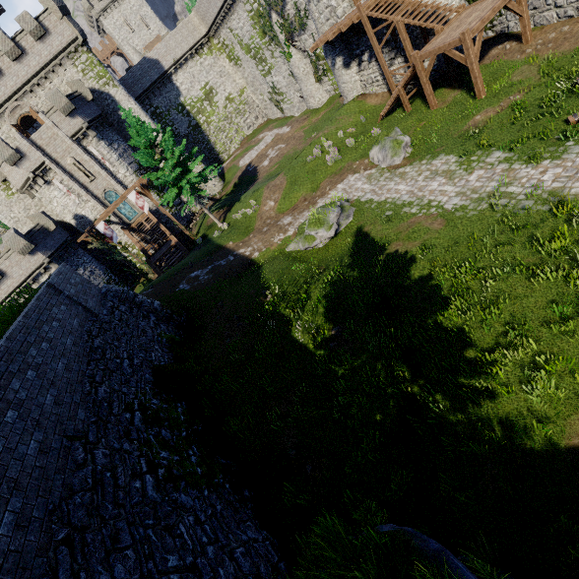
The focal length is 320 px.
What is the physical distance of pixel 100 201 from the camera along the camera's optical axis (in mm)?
34426

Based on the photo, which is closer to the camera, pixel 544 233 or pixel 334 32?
pixel 544 233

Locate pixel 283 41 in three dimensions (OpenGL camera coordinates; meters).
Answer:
(-0.72, 26.18, -34.23)

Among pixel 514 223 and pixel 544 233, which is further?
pixel 514 223

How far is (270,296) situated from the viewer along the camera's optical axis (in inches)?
564

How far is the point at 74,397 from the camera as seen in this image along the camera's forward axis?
7.57 m

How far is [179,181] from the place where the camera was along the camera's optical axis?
25.7 m

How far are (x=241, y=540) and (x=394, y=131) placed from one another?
67.6ft

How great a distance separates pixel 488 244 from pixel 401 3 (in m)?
18.3

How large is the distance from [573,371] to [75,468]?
35.2 ft

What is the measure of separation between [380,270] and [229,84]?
155 ft

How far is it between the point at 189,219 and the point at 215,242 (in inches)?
658

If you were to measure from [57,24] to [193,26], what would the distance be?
1778 cm

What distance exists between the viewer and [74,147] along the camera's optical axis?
104ft

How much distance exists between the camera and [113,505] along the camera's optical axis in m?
5.69

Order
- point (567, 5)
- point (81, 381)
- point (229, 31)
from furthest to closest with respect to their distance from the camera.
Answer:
point (229, 31), point (567, 5), point (81, 381)

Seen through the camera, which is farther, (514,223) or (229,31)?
(229,31)

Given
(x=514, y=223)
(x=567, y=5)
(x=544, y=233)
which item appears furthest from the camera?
(x=567, y=5)

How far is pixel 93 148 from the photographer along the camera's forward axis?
32.7 metres

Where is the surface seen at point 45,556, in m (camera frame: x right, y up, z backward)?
(-3.51, -3.85, -4.36)

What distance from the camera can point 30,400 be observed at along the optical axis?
6.45 metres

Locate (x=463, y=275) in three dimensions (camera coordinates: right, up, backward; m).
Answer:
(5.58, 0.45, -10.25)

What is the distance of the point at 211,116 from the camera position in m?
47.4
